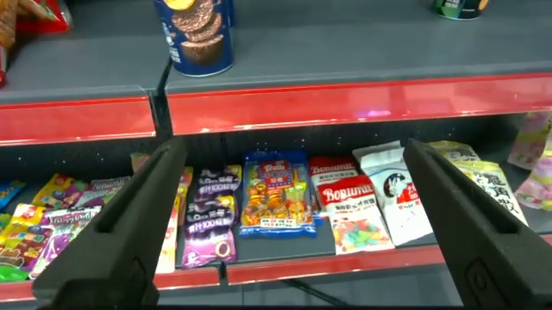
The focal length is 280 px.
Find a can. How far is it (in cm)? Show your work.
Location: (194, 18)
Edge pixels: (167, 39), (229, 33)
Apparent size = √((229 − 167)² + (39 − 33)²) = 62 px
True size ≈ 6.0 cm
Distance from the camera = focal length × true size ÷ apparent size = 280 × 6.0 ÷ 62 = 27.1 cm
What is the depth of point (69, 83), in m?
0.286
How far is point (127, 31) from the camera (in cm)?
37.3
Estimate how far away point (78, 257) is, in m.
0.066
